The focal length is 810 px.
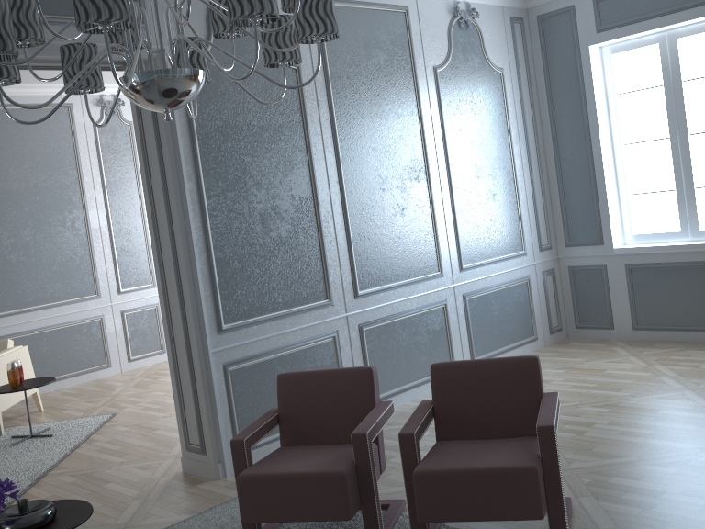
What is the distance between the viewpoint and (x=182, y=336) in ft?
14.2

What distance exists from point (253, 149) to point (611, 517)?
260 centimetres

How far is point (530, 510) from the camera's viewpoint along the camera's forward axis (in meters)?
2.81

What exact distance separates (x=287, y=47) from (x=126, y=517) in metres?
2.53

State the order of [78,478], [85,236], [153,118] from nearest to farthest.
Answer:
[153,118] < [78,478] < [85,236]

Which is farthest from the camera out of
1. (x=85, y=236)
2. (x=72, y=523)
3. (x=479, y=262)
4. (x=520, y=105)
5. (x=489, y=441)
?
(x=85, y=236)

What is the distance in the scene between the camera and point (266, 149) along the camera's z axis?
4558 mm

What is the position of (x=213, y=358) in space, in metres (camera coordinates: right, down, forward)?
(-0.72, 0.49, 4.28)

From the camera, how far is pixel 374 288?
5.10 m

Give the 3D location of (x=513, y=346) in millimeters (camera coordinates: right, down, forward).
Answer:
(1198, 610, 6060)

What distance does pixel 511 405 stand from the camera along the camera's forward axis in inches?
129

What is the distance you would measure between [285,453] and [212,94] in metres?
1.98

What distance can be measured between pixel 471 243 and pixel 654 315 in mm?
1509

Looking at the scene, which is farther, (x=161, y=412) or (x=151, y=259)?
(x=151, y=259)

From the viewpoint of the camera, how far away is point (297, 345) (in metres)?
4.66

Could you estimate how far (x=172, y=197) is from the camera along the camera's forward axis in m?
4.19

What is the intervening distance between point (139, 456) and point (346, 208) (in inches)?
75.8

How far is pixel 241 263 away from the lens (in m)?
4.42

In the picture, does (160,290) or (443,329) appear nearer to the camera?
(160,290)

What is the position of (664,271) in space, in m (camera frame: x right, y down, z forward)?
(2.28, 0.05, 5.92)

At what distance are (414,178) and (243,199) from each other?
4.60 ft

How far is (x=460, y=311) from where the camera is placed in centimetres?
567

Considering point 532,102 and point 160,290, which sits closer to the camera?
point 160,290
